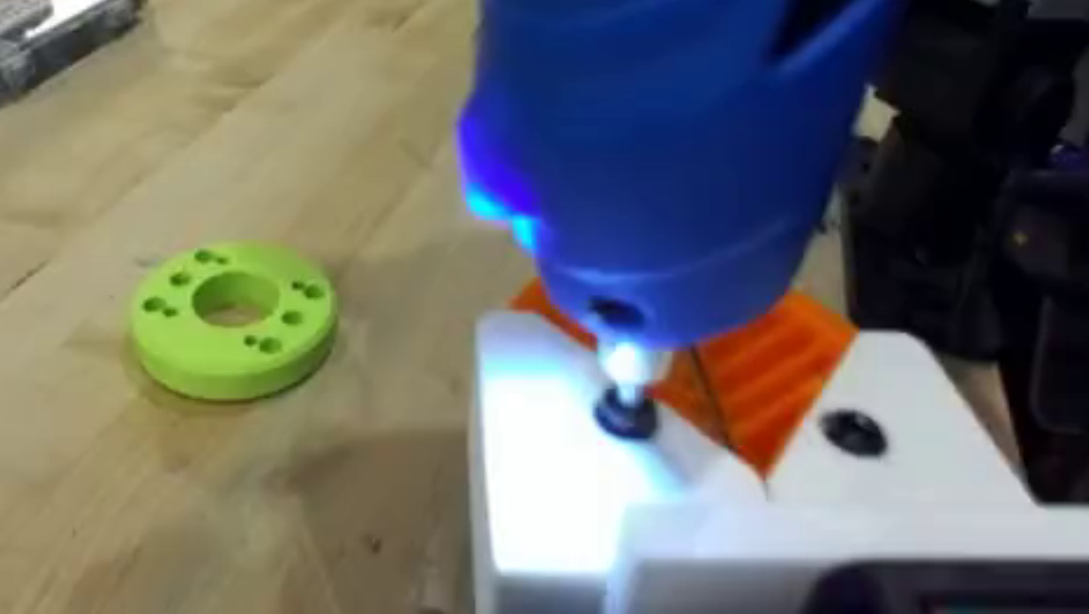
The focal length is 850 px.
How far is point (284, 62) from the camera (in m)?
0.618
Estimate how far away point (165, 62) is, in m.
0.602
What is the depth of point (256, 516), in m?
0.313
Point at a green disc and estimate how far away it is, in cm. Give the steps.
Pixel: (233, 326)
Edges: (129, 322), (336, 322)
Apparent size = 336 - 129 = 207 px
Actual size: about 8.7 cm
Depth = focal length * actual size / apparent size = 850 * 8.7 / 207 = 35.7 cm
